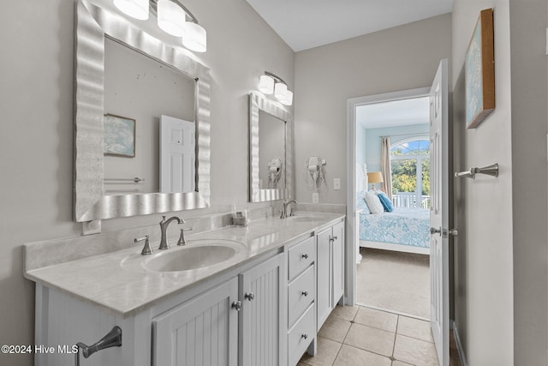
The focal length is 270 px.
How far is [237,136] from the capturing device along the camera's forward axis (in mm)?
2027

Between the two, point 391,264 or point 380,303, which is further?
point 391,264

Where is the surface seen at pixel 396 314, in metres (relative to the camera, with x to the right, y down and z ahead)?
(1.09, 1.17, 2.36)

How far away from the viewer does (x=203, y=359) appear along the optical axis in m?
0.90

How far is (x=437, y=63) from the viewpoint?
227cm

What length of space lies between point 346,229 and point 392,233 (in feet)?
5.81

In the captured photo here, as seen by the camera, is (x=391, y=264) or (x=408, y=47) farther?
(x=391, y=264)

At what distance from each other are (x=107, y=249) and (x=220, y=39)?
1.51 metres

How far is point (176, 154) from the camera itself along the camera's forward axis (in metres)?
1.49

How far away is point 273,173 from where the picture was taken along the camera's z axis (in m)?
2.48

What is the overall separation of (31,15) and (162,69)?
1.81 feet

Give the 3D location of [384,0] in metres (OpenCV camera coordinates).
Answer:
(0.88, -1.45, 2.11)

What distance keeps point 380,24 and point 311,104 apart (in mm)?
924

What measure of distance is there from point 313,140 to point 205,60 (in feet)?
4.63

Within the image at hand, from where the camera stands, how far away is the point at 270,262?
4.22ft

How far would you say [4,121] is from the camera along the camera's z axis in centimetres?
87

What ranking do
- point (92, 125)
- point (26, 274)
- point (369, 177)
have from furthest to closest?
point (369, 177) → point (92, 125) → point (26, 274)

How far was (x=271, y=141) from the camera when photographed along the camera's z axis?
246cm

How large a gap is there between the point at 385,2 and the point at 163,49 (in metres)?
1.80

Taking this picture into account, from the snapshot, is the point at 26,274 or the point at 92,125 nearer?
the point at 26,274

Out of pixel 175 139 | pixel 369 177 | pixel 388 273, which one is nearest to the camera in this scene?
pixel 175 139

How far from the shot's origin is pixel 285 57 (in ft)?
8.98

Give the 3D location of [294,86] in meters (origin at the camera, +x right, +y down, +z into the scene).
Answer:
(0.23, -1.07, 2.92)
